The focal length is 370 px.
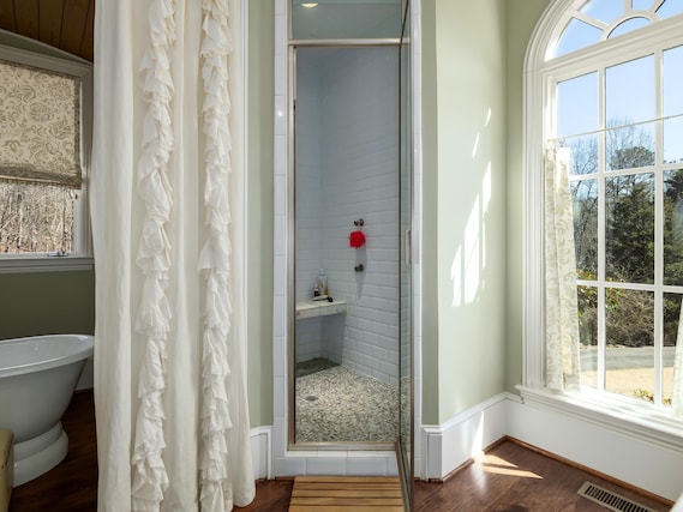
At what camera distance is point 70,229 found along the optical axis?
116 inches

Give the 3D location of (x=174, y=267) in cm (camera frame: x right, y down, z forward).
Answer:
(-63, 5, 145)

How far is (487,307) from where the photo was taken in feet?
7.16

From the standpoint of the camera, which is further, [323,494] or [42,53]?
[42,53]

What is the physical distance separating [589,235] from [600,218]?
4.2 inches

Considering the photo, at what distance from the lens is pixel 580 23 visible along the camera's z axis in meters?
2.07

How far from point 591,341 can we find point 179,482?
216cm

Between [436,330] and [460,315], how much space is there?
0.21 meters

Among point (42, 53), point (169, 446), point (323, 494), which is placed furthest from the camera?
point (42, 53)

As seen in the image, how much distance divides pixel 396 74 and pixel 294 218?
95cm

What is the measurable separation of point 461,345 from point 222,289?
128 cm

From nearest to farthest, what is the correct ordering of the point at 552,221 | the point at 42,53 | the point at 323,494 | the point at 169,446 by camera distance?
1. the point at 169,446
2. the point at 323,494
3. the point at 552,221
4. the point at 42,53

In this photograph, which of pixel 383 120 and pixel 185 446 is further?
pixel 383 120

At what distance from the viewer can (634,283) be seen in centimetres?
189

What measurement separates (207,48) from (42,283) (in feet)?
7.67

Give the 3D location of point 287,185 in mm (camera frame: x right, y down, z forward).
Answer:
(-268, -356, 1885)

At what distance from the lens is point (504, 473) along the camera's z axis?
6.29 ft

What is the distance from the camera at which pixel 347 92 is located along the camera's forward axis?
229 cm

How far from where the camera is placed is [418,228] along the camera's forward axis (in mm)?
1858

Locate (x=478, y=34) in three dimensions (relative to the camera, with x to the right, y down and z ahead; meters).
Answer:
(0.78, -1.26, 2.08)

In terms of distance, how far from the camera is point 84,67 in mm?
2988

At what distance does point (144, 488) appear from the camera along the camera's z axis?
53.9 inches

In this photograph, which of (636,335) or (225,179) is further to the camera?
(636,335)
